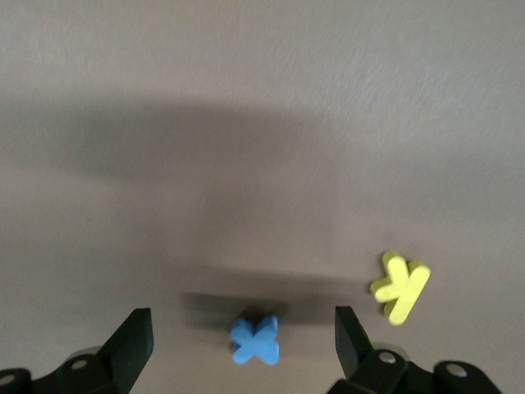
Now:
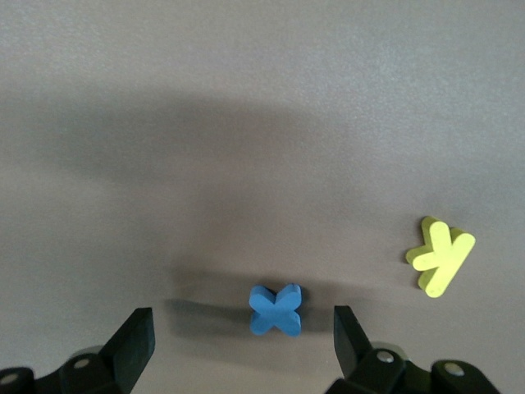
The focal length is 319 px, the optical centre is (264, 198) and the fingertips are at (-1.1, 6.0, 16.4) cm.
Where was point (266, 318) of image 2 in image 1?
[247, 348]
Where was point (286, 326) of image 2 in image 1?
[265, 354]
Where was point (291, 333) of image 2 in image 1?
[270, 360]
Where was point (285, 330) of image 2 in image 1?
[265, 357]
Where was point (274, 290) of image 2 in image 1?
[254, 320]
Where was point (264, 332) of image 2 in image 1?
[245, 359]
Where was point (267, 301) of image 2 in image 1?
[247, 333]
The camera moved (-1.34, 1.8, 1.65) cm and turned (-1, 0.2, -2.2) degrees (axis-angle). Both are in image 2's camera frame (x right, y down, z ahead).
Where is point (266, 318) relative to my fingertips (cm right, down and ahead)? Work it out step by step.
Same point in image 1: (247, 348)
Lens distortion: small
Without the rotation = (247, 348) rotated by (1, -0.2, 2.2) degrees = (240, 341)
Disparity in x = 240 − 266 = -26 px
Pixels from centre = 240 − 264 = -24 px
Depth = (focal length × move right − pixels from centre × move ahead) / disparity = (319 × (-1.34) − (-24) × 1.65) / (-26) = (-427.46 − (-39.6)) / (-26) = -387.86 / (-26) = 14.9 cm
Right of the camera = (x − centre x) × depth / focal length = (266 − 264) × 14.9 / 319 = 0.1 cm
Down from the camera = (y − centre y) × depth / focal length = (318 − 198) × 14.9 / 319 = 5.6 cm
Offset = (right, down, depth) − fingertips = (0.1, 5.6, 14.9) − (-1.1, 6.0, 16.4) = (1.2, -0.4, -1.5) cm
Would the fingertips close on that exact spot? yes
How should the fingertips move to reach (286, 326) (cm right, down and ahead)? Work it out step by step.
Same point in image 1: (265, 354)
Lens distortion: small
Without the rotation = (265, 354) rotated by (1, -0.2, 2.2) degrees = (258, 347)
Disparity in x = 258 − 286 = -28 px
Pixels from centre = 258 − 264 = -6 px
Depth = (focal length × move right − pixels from centre × move ahead) / disparity = (319 × (-1.34) − (-6) × 1.65) / (-28) = (-427.46 − (-9.9)) / (-28) = -417.56 / (-28) = 14.9 cm
Right of the camera = (x − centre x) × depth / focal length = (286 − 264) × 14.9 / 319 = 1.0 cm
Down from the camera = (y − centre y) × depth / focal length = (326 − 198) × 14.9 / 319 = 6.0 cm
Offset = (right, down, depth) − fingertips = (1.0, 6.0, 14.9) − (-1.1, 6.0, 16.4) = (2.1, 0.0, -1.5) cm
Would the fingertips close on that exact spot? maybe
